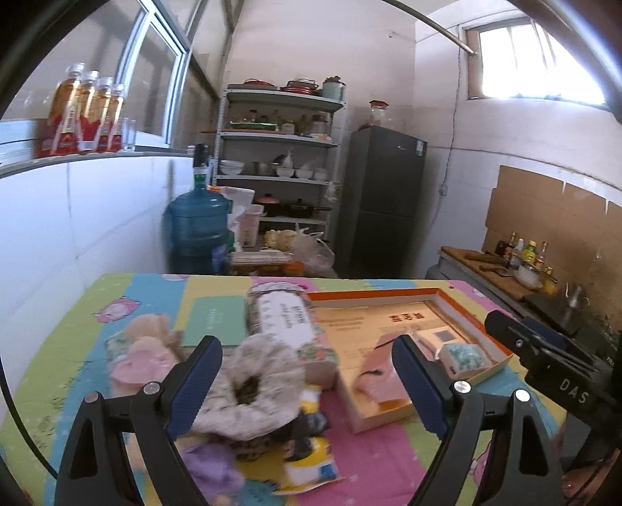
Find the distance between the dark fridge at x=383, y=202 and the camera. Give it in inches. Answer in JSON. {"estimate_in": 72.7}
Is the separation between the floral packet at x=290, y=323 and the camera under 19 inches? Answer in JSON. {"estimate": true}
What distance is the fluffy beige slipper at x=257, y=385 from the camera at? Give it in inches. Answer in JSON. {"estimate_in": 7.4}
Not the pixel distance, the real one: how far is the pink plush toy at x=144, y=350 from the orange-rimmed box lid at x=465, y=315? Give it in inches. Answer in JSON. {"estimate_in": 19.2}
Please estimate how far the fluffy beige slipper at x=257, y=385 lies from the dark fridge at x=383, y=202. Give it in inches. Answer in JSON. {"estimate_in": 75.0}
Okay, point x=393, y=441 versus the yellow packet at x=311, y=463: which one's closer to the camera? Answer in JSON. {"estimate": "yellow packet at x=311, y=463"}
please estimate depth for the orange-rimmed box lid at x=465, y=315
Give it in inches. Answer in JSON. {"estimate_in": 14.8}
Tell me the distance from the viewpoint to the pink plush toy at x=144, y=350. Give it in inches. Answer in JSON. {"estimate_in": 6.4}
